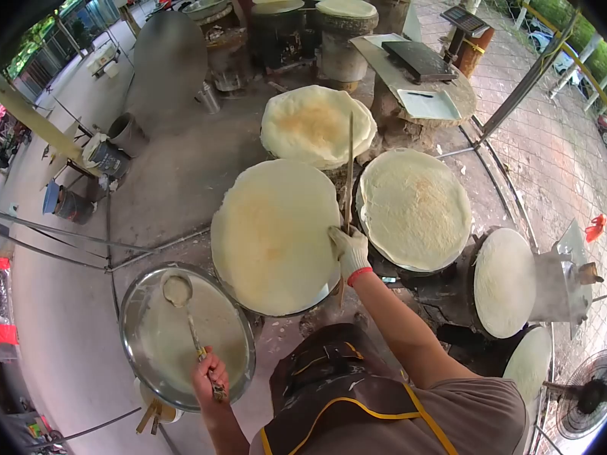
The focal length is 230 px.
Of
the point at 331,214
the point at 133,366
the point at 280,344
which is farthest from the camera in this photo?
the point at 280,344

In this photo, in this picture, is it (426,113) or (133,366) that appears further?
(426,113)

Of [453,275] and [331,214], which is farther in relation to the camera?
[453,275]

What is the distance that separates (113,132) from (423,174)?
235.8 cm

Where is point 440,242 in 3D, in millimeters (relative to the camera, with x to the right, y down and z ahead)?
(410, 44, 612)

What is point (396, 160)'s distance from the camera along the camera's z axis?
0.68m

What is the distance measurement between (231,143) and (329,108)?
1246 millimetres

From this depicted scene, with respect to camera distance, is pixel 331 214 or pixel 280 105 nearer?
pixel 331 214

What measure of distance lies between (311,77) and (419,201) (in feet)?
6.46

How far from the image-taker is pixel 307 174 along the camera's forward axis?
54.1 centimetres

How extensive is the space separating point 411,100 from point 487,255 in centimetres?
74.9

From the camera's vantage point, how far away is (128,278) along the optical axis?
1353mm

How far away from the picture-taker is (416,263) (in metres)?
0.60

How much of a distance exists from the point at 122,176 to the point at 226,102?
1.28m

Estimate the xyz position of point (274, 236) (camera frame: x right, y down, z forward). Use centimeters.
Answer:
(-6.8, 2.2, 54.8)

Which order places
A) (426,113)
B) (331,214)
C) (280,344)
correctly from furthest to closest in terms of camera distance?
(280,344) → (426,113) → (331,214)

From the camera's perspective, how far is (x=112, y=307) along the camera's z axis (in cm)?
137.4

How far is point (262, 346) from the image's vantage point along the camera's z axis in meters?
1.33

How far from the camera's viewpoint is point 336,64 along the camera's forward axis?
146.3 centimetres

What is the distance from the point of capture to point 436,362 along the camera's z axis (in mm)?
275

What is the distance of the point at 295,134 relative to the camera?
74.4 centimetres

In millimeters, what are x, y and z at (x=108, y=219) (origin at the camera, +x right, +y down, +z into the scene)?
(-1887, -89, 1670)

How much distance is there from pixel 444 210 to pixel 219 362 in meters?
0.73
